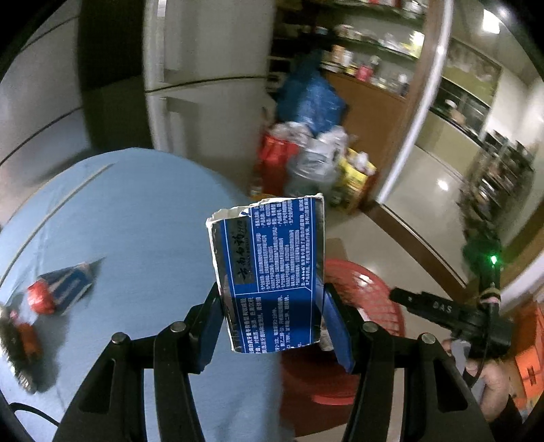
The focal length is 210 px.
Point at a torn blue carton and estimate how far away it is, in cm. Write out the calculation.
Location: (272, 258)
Endpoints: (217, 285), (323, 266)
Size in the image = √((323 − 217)² + (285 − 266)²) = 108 px
Physical size ≈ 5.5 cm
Distance = focal length × physical size ÷ size in the image = 210 × 5.5 ÷ 108 = 10.7 cm
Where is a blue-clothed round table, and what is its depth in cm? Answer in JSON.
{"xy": [136, 221], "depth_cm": 29.3}
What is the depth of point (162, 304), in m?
0.21
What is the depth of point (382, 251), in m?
1.11
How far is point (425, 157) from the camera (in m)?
2.54
